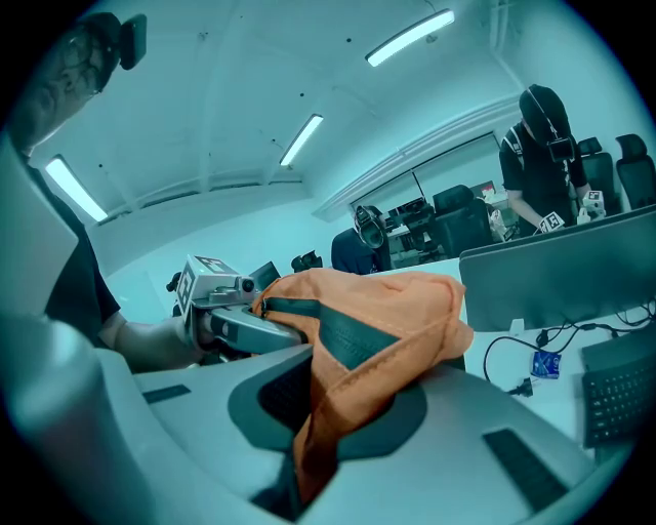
closer to camera: the spot at [355, 271] or the spot at [223, 220]? Tell me briefly. The spot at [355, 271] is closer to the camera.
Checking: how far is the spot at [355, 251] from my camera right now? (Unit: m) Tell me briefly. It's 1.35 metres away.
Can you tell how far the spot at [206, 143] is from the camera? (Unit: m) Tell me briefly. Depth: 1.57 metres.
How far is the spot at [367, 190] to the spot at [411, 193]? (Unit: m) Tell me briefly. 0.99 metres
How long would a straight line from the spot at [355, 271] to the spot at [355, 251] be? (Unit: m) Tell me briefly. I get 0.19 metres.
If you measured straight from the spot at [223, 220] to the spot at [188, 229] with a ruler, what would you get? (Unit: m) Tell me briefly. It comes to 0.71 metres.
